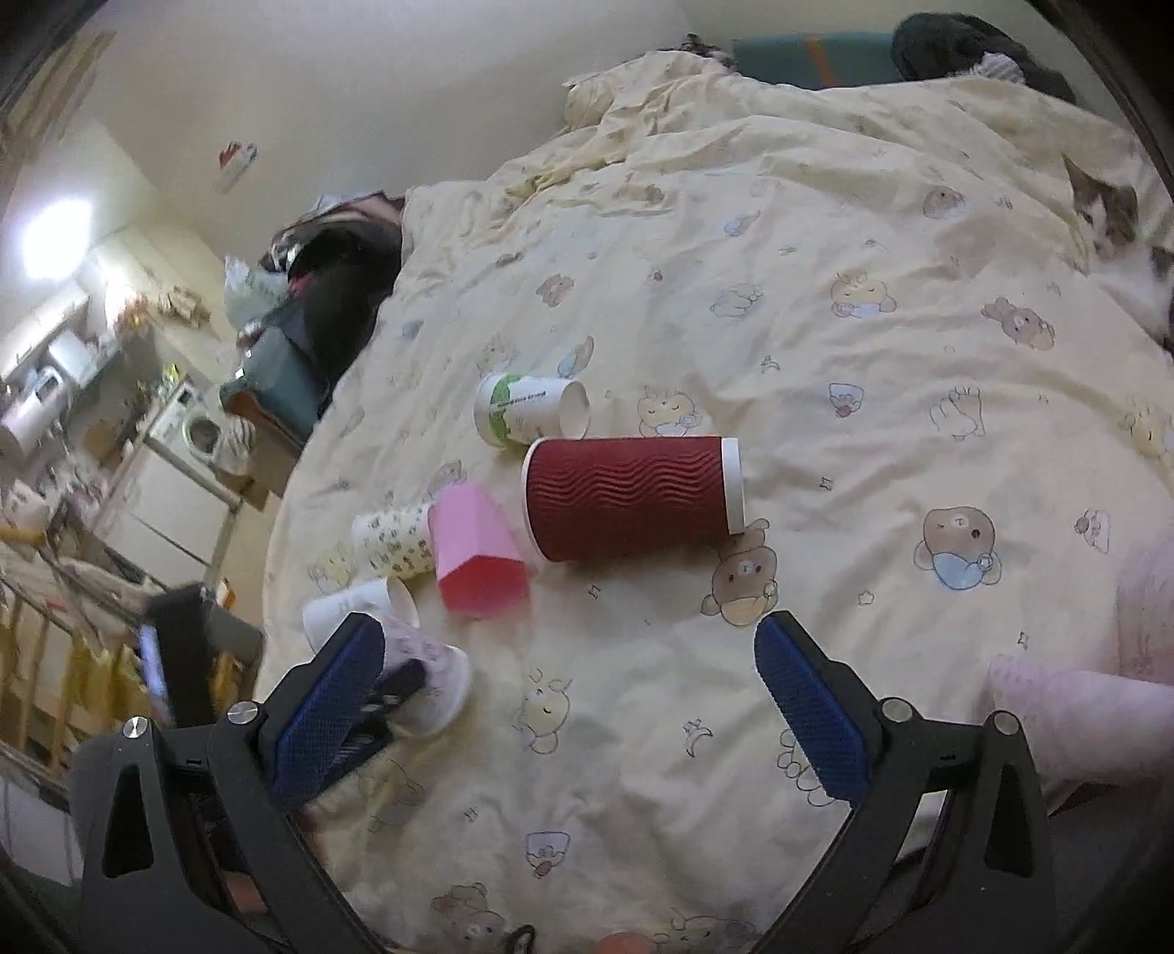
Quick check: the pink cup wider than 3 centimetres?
Yes.
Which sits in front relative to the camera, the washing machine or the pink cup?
The pink cup.
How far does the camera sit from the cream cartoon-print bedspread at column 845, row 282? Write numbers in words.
Thirty-two centimetres.
